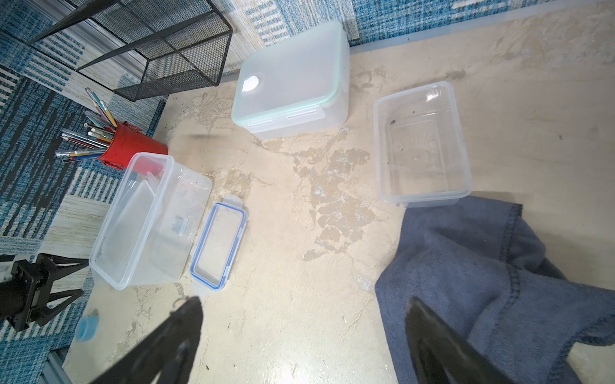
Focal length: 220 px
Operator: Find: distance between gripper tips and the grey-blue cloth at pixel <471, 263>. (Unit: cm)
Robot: 15.5 centimetres
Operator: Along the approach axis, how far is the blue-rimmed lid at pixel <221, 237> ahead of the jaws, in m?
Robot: 0.259 metres
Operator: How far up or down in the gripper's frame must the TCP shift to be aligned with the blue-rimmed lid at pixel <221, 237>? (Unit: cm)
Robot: down: 16.6 centimetres
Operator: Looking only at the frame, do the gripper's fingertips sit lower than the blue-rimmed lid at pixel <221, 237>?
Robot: yes
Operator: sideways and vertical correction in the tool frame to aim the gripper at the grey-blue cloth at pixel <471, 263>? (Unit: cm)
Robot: right: 13.3 centimetres, down: 3.9 centimetres
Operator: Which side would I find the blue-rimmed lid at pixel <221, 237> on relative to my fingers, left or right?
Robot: left
